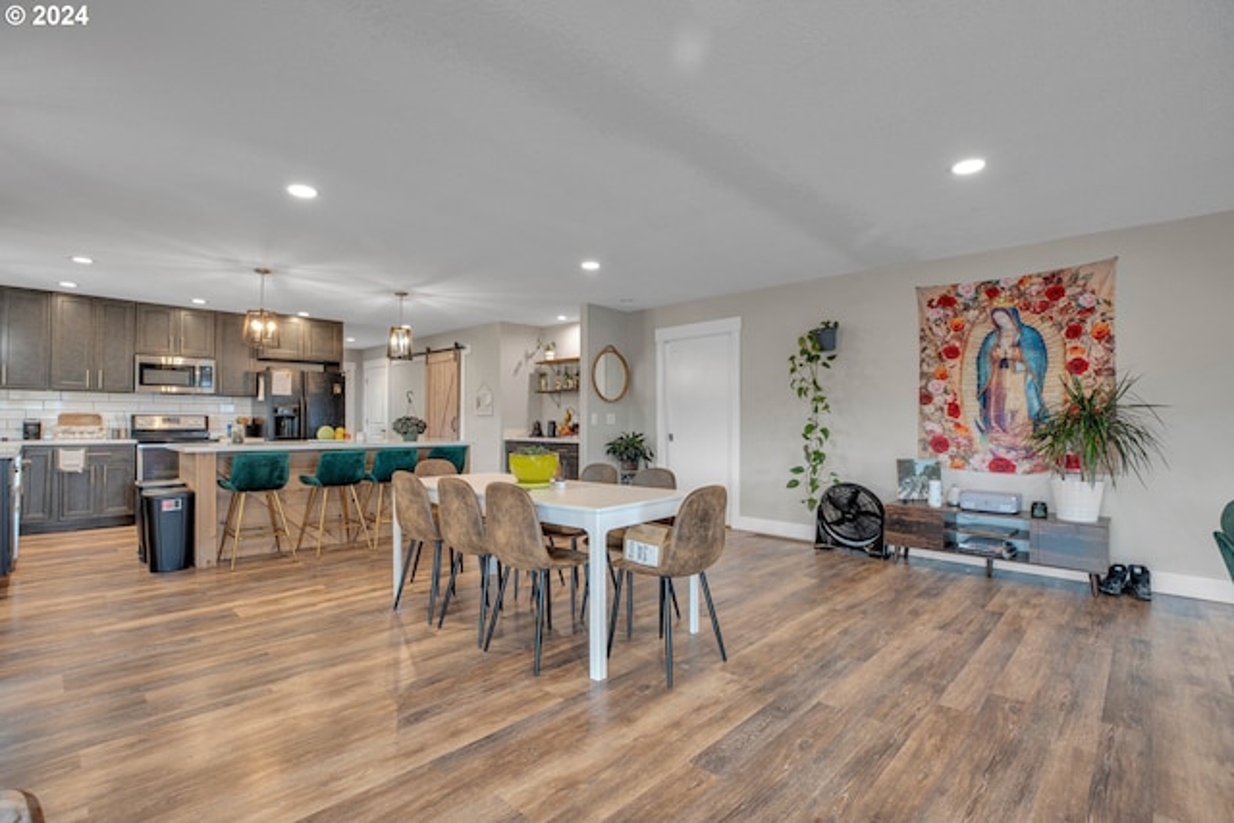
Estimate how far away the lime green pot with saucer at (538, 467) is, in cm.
348.8
